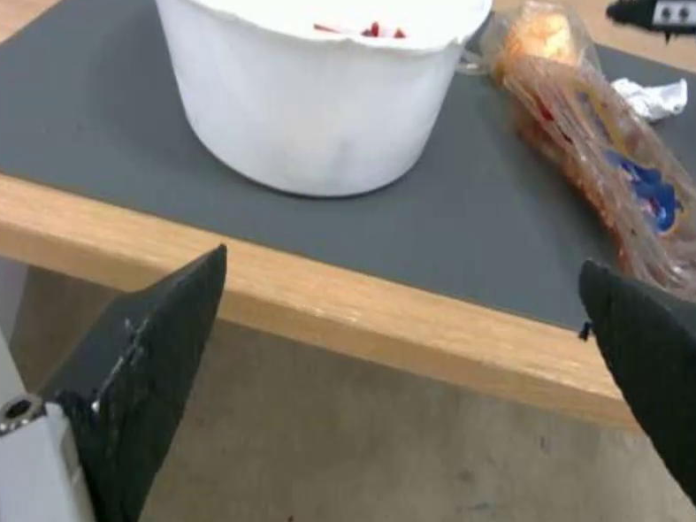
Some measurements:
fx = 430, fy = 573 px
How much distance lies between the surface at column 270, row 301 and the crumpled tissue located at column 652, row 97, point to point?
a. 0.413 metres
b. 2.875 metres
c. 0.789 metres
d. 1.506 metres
a
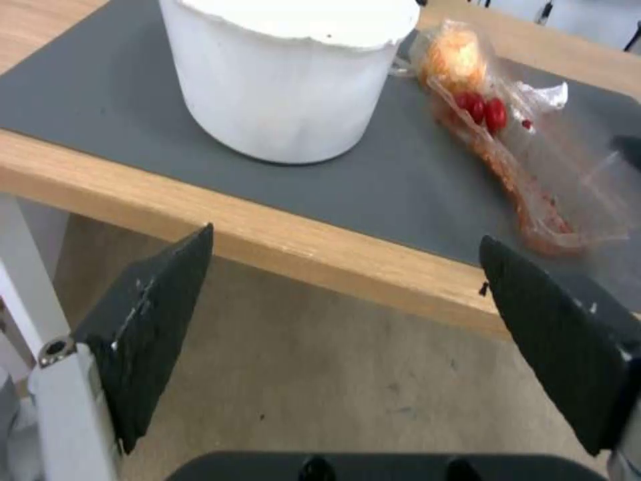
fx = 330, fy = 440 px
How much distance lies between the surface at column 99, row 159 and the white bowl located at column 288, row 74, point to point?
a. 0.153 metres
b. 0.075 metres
a
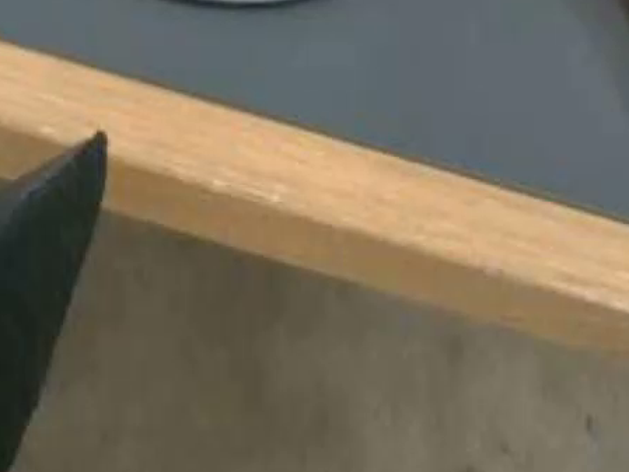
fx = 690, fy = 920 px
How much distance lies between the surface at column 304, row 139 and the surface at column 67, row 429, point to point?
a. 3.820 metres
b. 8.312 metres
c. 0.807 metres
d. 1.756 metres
c
